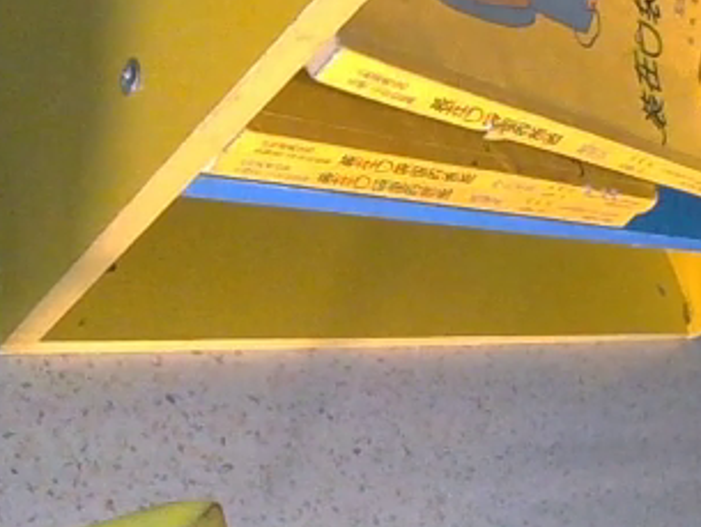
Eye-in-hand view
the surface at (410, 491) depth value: 45.3cm.
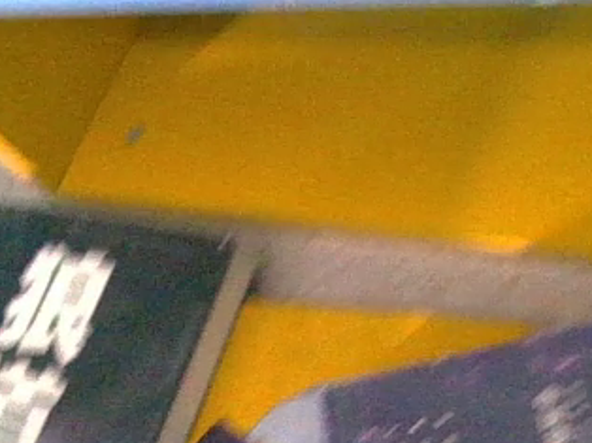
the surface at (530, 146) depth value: 28.2cm.
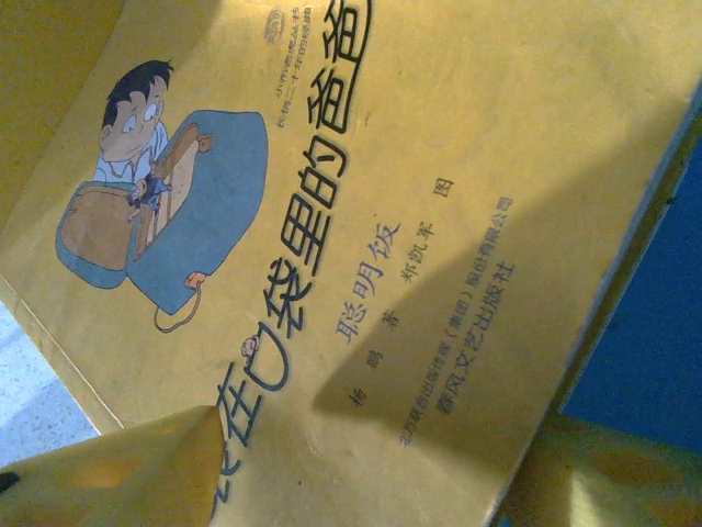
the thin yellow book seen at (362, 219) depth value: 9.0cm.
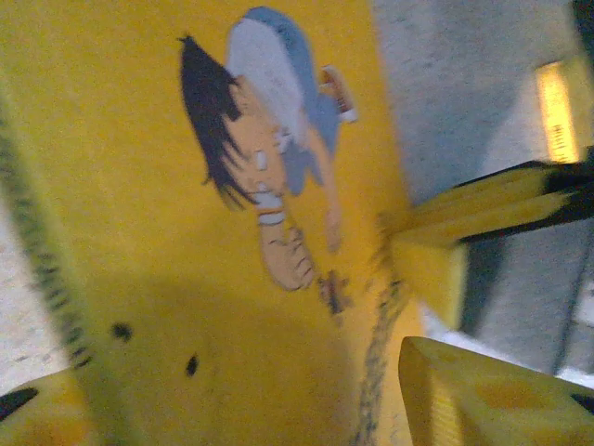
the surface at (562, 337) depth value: 11.5cm.
